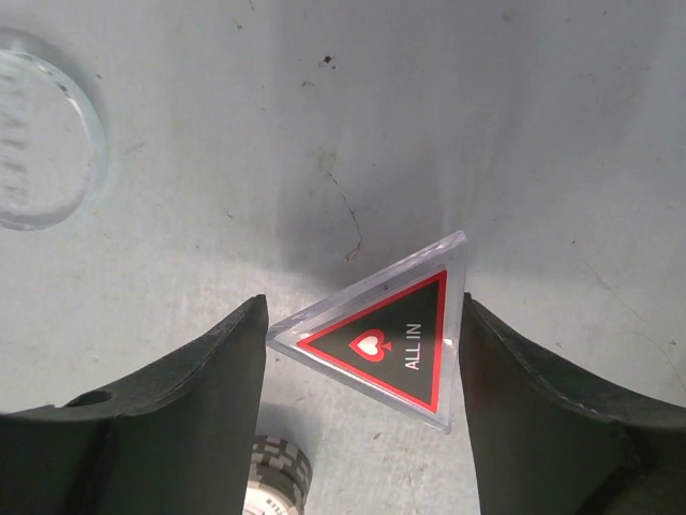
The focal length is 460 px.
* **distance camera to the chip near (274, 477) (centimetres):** 18
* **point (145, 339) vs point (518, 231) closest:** point (518, 231)
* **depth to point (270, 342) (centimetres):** 17
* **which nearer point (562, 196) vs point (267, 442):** point (562, 196)
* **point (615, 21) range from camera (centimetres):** 13
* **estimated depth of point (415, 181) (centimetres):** 15
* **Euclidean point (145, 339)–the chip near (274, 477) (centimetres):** 7
